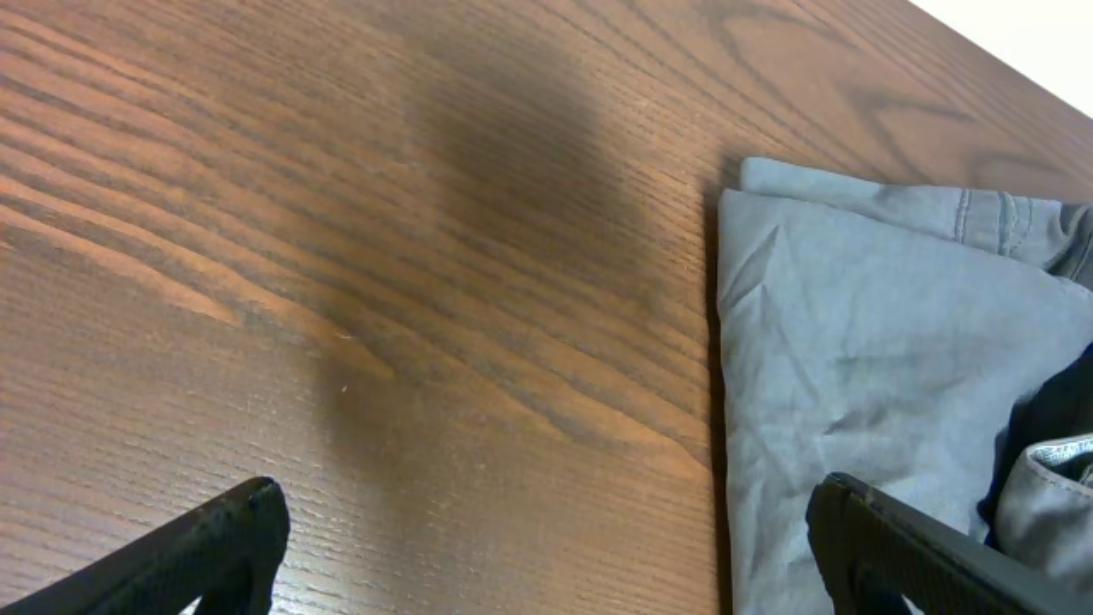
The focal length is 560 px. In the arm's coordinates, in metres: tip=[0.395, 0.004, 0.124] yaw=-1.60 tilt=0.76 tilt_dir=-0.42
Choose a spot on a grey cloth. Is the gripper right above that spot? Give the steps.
Grey cloth: pixel (875, 393)
Going straight down, the gripper lands at: (432, 468)
Error right in the picture ≈ 0.201 m
Error up in the picture ≈ 0.034 m
Picture right, in the arm's axes = (cos(yaw), sin(yaw)) = (cos(-1.60), sin(-1.60)) = (-0.029, -1.000)
Picture up, in the arm's axes = (-sin(yaw), cos(yaw)) = (1.000, -0.029)
Move = error right · picture right + error up · picture up = 0.201 · (-0.029, -1.000) + 0.034 · (1.000, -0.029) = (0.028, -0.202) m
New position = tip + move = (0.395, 0.004) + (0.028, -0.202) = (0.423, -0.198) m
Length of the move = √(0.028² + (-0.202)²) = 0.204 m
Lined up (within 0.02 m)? 0.204 ≥ 0.02, so no
